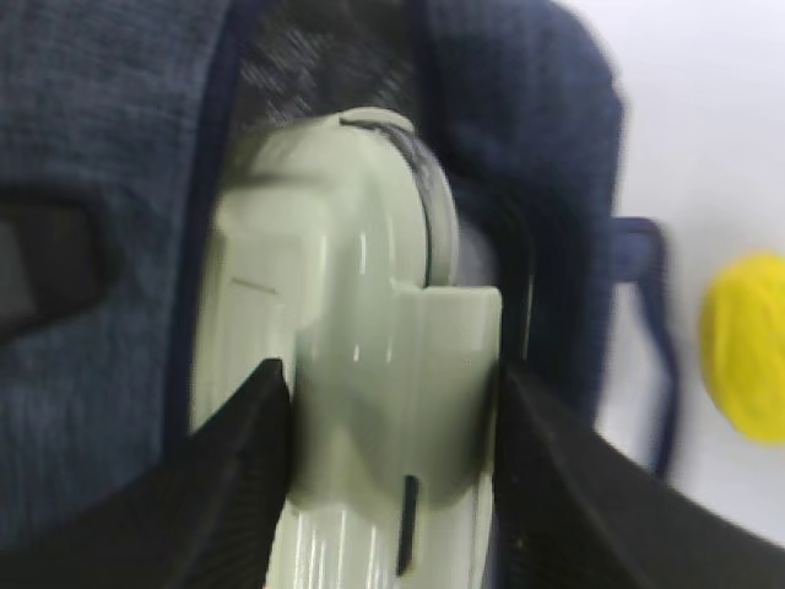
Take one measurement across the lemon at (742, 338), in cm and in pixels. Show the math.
Real size ≈ 6.6 cm
Edges: (742, 258), (742, 432)
Size in the image = 432 - 258 = 174 px
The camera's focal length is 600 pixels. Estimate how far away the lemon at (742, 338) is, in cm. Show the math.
Depth = focal length · real size / size in the image = 600 · 6.6 / 174 = 22.8 cm
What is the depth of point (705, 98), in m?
0.273
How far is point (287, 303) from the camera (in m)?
0.116
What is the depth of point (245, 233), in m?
0.130
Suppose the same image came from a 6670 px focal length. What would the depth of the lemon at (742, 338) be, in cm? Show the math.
Depth = focal length · real size / size in the image = 6670 · 6.6 / 174 = 253.0 cm
